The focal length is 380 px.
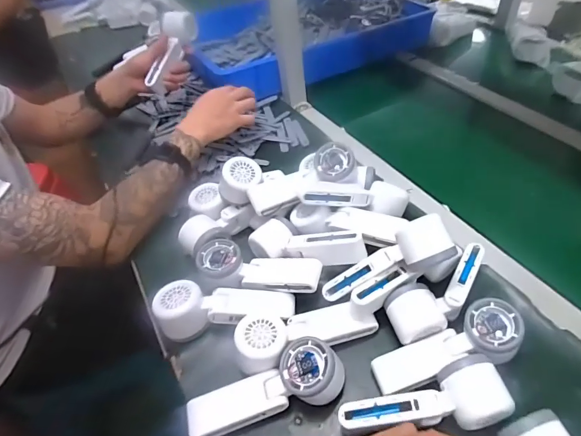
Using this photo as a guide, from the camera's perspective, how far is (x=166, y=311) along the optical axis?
456mm

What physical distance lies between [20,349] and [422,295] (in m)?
0.632

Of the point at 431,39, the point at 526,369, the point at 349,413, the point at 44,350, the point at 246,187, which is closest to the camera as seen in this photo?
the point at 349,413

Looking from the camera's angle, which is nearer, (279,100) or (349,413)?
(349,413)

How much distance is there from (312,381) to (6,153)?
0.586 meters

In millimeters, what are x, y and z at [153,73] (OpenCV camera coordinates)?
(-249, -267, 710)

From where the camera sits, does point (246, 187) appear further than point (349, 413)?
Yes

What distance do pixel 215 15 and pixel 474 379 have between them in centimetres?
124.2

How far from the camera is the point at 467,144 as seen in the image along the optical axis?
82.9 centimetres

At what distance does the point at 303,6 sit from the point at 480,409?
0.965 m

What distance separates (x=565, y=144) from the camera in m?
0.698

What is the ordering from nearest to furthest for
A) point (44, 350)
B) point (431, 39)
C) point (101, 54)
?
1. point (44, 350)
2. point (431, 39)
3. point (101, 54)

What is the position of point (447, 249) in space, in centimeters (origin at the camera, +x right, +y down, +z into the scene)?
(17.6, 3.4, 41.5)

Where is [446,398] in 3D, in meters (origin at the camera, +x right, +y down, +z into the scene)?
(0.152, 0.174, 0.368)

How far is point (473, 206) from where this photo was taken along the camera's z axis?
83.5 cm

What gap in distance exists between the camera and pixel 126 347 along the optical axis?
0.967 metres

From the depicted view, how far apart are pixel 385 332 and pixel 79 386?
2.511 ft

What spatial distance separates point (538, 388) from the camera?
1.315 feet

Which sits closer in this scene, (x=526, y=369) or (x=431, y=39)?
(x=526, y=369)

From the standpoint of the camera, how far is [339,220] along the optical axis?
50.6 centimetres

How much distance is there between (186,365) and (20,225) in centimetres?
25.6

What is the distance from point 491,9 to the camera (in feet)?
3.356

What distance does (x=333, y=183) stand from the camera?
54.8 centimetres
